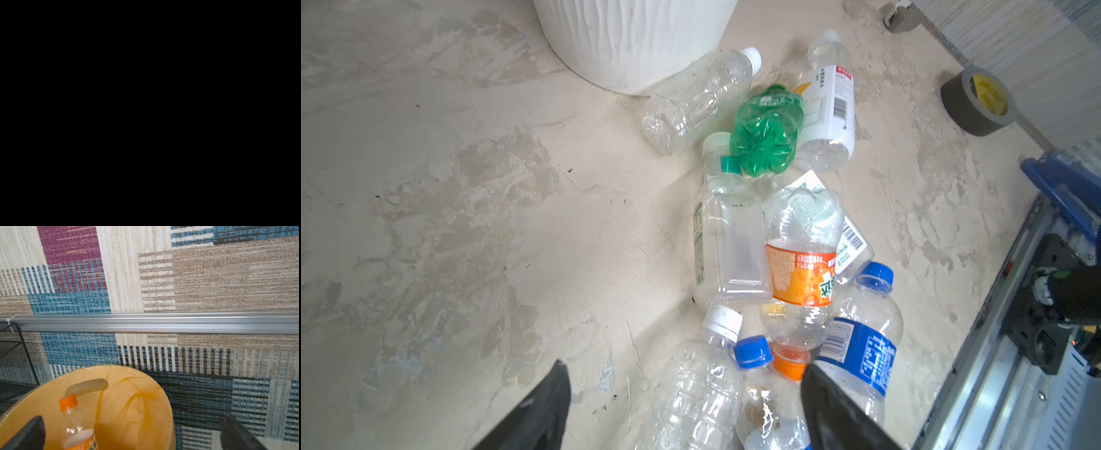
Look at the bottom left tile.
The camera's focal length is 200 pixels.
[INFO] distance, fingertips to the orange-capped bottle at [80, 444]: 34.3cm.
